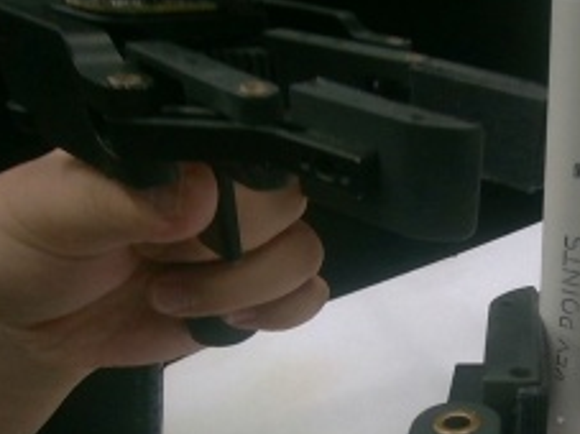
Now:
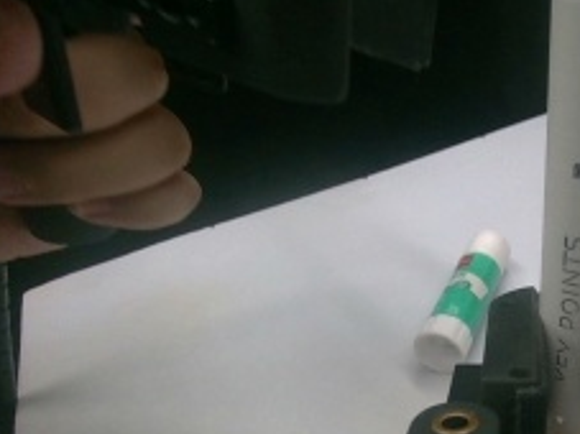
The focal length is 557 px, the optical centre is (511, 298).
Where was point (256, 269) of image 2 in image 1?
[360, 347]
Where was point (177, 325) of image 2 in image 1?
[292, 401]
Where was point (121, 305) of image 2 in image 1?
[243, 381]
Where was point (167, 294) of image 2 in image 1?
[282, 372]
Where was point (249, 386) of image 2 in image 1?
out of view
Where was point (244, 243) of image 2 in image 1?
[347, 323]
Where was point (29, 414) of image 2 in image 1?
out of view
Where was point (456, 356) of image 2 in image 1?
out of view
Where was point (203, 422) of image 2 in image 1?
out of view
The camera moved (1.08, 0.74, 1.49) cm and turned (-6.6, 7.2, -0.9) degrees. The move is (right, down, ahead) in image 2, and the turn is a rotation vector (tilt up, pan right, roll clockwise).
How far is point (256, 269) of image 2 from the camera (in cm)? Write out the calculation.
Match in image 1: (360, 347)
Lens distortion: small
Without the rotation = (360, 347) rotated by (6.6, -7.2, 0.9) degrees = (282, 280)
Disparity in x = 282 − 256 = 26 px
Pixels from centre = 282 − 511 = -229 px
Depth = (focal length × move right − pixels from centre × move ahead) ÷ disparity = (557 × 1.08 − (-229) × 1.49) ÷ 26 = (601.56 − (-341.21)) ÷ 26 = 942.77 ÷ 26 = 36.3 cm
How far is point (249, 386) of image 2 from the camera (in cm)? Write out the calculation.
Match in image 1: out of view, so can't triangulate
Estimated depth ≈ 26.9 cm
